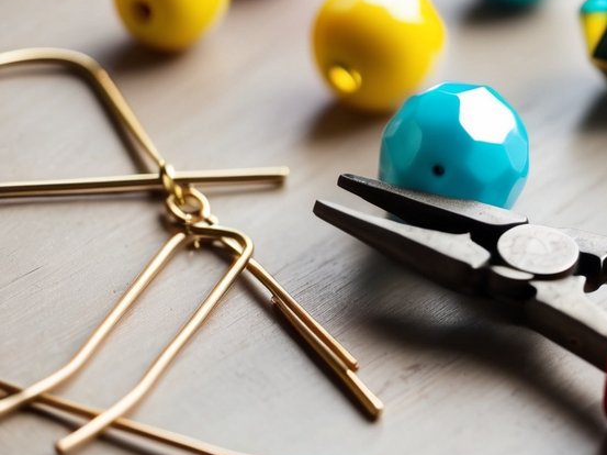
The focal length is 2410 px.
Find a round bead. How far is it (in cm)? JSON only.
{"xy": [457, 145], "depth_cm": 19.6}
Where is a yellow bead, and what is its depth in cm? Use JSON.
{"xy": [377, 40], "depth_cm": 20.9}
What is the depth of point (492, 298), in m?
0.191
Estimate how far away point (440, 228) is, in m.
0.195
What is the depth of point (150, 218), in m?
0.201
